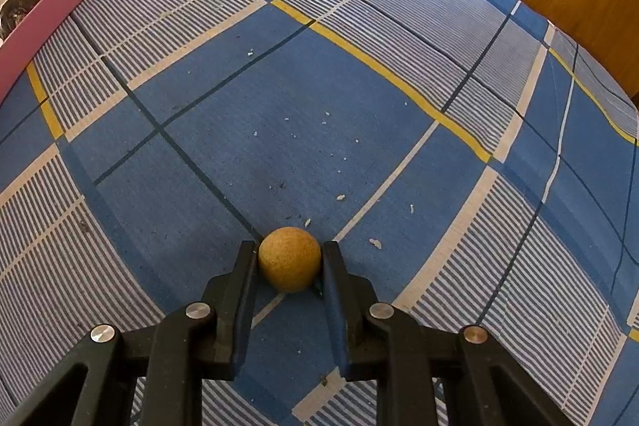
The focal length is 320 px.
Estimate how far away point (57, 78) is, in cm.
15.8
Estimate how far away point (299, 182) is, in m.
0.137
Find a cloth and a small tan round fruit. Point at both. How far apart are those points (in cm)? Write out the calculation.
Cloth: at (279, 59), depth ≈ 16.8 cm
Small tan round fruit: at (290, 251), depth ≈ 10.8 cm
Offset in the image plane ≈ 8.9 cm
Depth offset = 16.8 − 10.8 = 6.0 cm
Total distance = √(offset in the image plane² + depth offset²) = √(8.9² + 6.0²) = 10.7 cm
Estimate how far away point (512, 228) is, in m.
0.128
